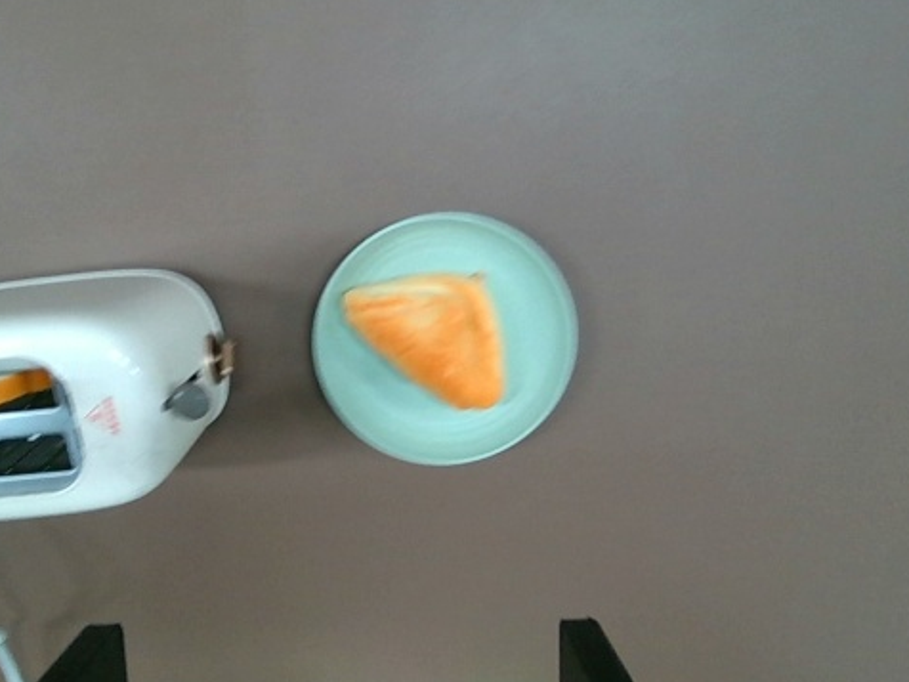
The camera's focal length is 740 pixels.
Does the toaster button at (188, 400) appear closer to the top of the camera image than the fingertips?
Yes.
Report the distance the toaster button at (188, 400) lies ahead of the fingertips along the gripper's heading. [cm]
Approximately 30.1 cm.
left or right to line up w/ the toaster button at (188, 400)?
left
